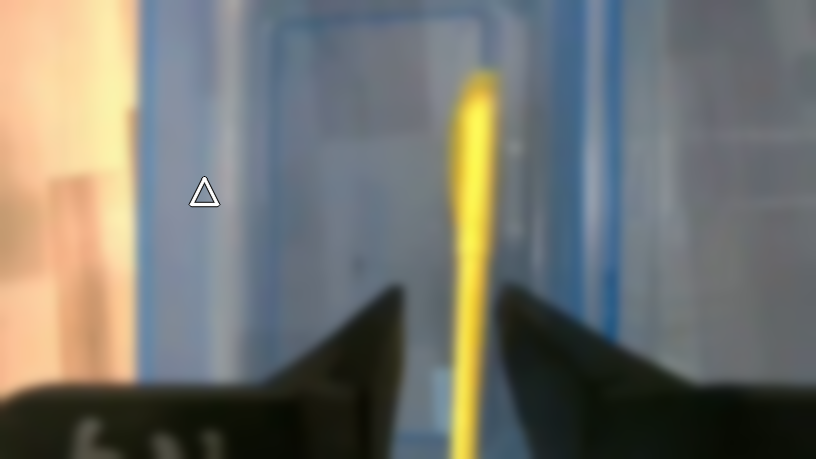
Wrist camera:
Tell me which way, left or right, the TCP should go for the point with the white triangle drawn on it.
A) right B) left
B
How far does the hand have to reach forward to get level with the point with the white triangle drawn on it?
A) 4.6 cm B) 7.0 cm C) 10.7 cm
B
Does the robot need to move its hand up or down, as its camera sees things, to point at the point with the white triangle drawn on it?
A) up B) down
A
